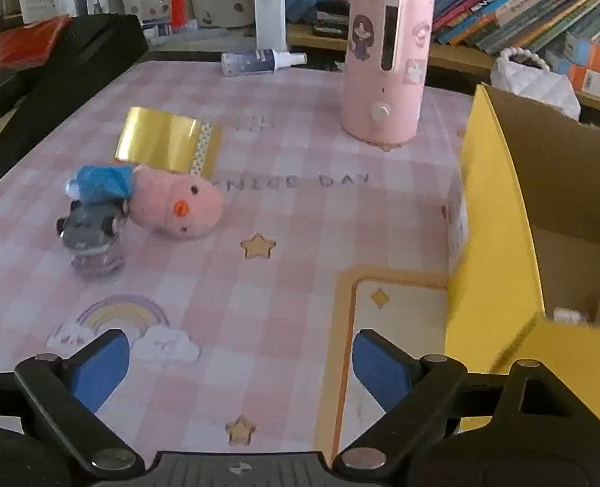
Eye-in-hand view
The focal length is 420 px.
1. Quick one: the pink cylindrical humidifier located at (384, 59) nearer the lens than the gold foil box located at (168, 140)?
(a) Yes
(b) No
(b) No
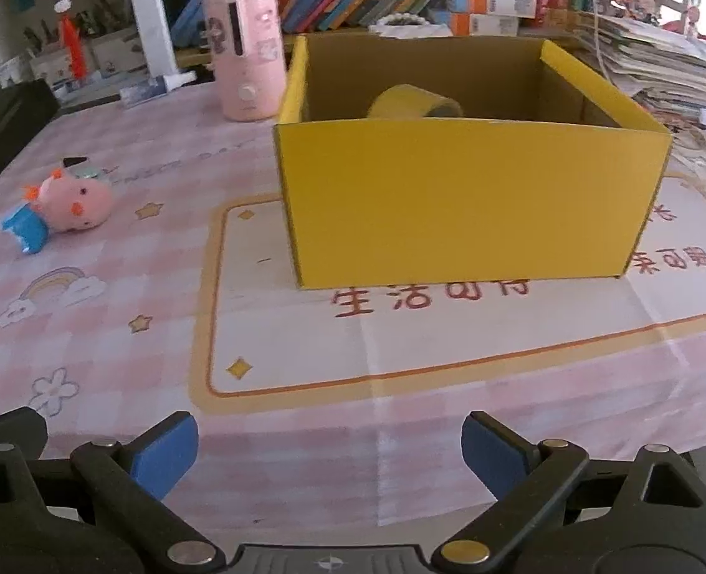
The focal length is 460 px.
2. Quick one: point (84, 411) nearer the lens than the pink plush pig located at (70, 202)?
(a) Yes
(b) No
(a) Yes
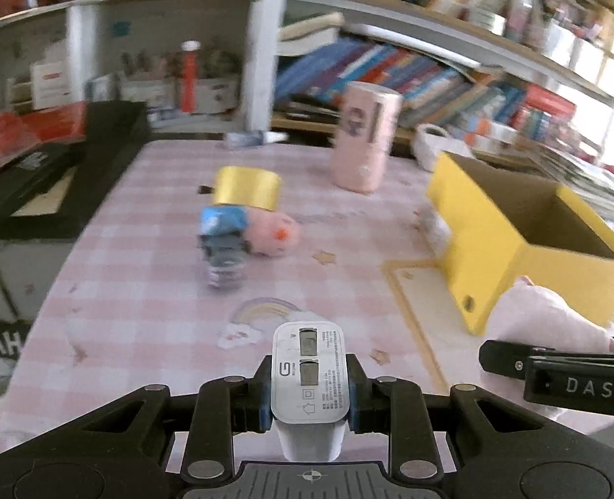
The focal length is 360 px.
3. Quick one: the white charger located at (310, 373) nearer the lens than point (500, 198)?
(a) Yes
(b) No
(a) Yes
